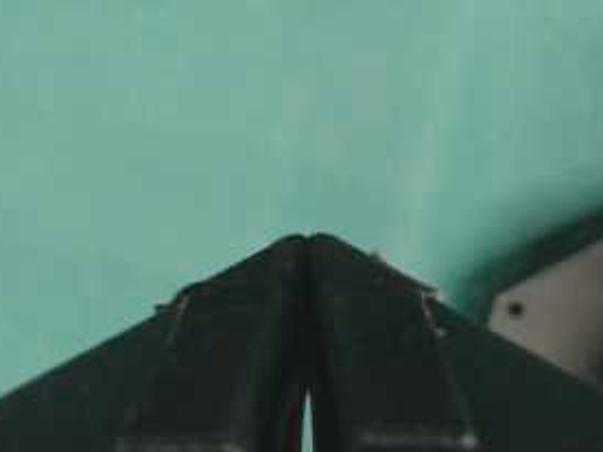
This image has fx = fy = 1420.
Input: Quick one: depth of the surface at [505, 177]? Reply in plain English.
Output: About 17.4 inches from the camera.
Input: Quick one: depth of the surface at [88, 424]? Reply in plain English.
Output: About 3.9 inches from the camera.
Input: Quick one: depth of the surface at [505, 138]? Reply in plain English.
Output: About 17.3 inches from the camera.
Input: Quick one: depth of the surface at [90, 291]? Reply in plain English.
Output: About 18.0 inches from the camera.
